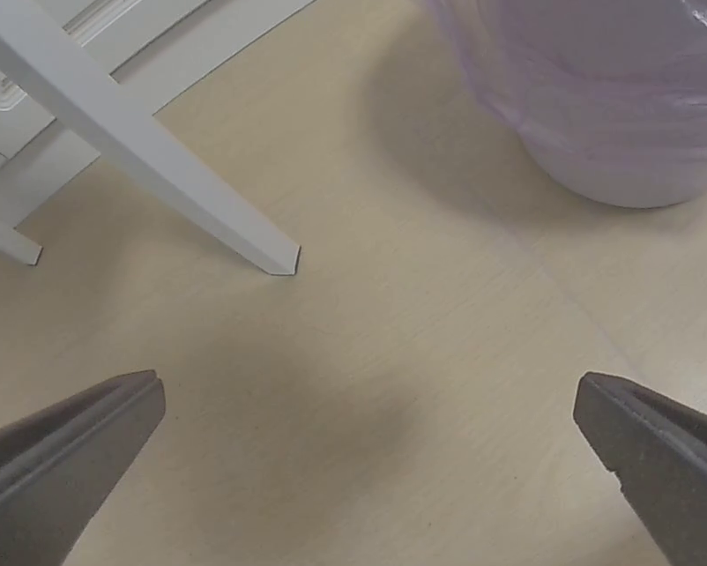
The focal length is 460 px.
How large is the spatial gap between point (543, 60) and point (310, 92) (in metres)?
0.318

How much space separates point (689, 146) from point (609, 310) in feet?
0.445

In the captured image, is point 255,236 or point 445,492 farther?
point 255,236

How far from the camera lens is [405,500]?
29.0cm

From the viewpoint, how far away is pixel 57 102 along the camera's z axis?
0.175 meters

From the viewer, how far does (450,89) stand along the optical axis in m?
0.373

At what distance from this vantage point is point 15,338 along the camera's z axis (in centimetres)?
47.8

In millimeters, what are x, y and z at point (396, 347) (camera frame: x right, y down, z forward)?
(29, 45, 323)

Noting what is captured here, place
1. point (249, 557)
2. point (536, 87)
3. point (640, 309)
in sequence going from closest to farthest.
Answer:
point (536, 87)
point (640, 309)
point (249, 557)

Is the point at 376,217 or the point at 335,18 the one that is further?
the point at 335,18

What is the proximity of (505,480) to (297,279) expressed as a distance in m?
0.208

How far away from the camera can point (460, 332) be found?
1.015 feet

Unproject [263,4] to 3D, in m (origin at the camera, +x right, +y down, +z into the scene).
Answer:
(-0.110, -0.318, 0.461)

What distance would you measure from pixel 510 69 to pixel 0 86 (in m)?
0.511

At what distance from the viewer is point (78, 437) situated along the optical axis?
0.240 feet

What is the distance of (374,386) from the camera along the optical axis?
320 mm

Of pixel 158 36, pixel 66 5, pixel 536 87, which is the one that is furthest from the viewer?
pixel 158 36

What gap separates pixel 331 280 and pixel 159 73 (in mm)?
341

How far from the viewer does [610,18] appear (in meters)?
0.120

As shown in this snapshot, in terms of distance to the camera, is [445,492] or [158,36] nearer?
[445,492]

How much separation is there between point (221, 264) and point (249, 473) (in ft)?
0.571

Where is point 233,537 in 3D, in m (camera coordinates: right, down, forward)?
(-0.085, 0.187, 0.320)

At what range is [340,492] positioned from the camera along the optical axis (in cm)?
30.6
